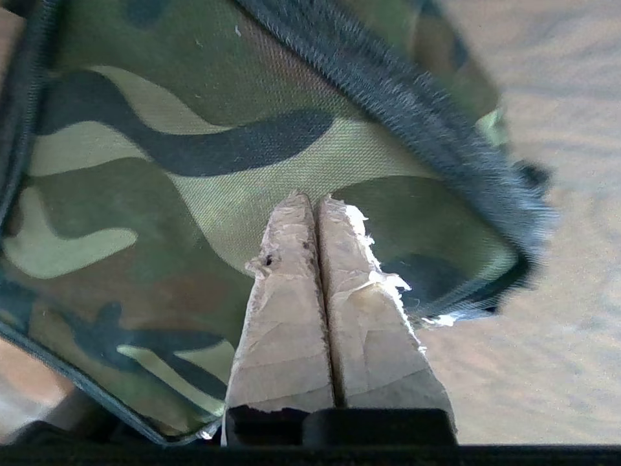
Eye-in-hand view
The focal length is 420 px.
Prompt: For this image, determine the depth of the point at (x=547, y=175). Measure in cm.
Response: It's roughly 28.2 cm from the lens.

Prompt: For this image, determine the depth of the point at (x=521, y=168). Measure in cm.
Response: It's roughly 28.2 cm from the lens.

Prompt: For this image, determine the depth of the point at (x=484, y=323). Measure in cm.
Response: It's roughly 36.1 cm from the lens.

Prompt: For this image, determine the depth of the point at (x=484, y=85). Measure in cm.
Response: It's roughly 26.1 cm from the lens.

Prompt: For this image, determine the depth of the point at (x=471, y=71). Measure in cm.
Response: It's roughly 25.9 cm from the lens.

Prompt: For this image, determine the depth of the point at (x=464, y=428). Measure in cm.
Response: It's roughly 44.3 cm from the lens.

